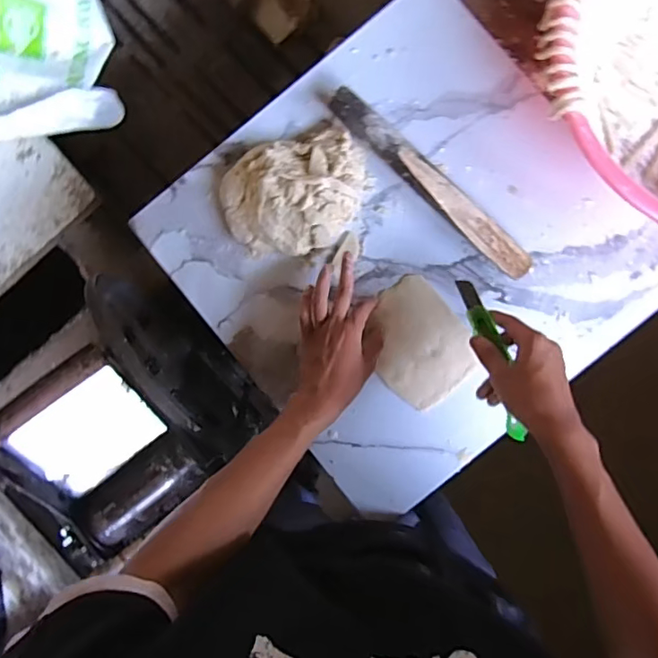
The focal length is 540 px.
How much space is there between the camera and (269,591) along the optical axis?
0.396 m

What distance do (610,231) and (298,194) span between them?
377mm

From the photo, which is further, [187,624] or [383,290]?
[383,290]

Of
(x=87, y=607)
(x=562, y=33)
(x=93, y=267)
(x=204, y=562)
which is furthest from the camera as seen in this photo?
(x=93, y=267)

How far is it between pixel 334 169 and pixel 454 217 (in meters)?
0.150

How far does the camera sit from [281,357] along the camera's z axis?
65.0 cm

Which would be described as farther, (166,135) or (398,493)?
(166,135)

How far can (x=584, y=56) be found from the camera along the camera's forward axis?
65.9 centimetres

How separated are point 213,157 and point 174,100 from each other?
44.0cm

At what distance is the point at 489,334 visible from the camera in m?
0.573

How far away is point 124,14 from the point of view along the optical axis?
42.56 inches

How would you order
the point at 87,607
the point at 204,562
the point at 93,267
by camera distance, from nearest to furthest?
1. the point at 87,607
2. the point at 204,562
3. the point at 93,267

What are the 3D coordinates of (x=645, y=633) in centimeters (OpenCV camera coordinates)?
(22.0, 21.2, 37.9)

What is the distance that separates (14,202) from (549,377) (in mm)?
847

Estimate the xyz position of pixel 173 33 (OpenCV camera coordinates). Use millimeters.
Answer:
(-308, -585, 1077)

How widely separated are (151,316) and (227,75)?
1.784 feet

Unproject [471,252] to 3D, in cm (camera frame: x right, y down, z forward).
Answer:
(17.2, -9.3, 65.8)

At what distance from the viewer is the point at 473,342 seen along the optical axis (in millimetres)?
563

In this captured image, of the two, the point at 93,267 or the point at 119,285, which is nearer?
the point at 119,285

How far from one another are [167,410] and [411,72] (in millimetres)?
491

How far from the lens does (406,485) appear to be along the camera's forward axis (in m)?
0.648

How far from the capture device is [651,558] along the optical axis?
0.402m

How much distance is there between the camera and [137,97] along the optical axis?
1.052m
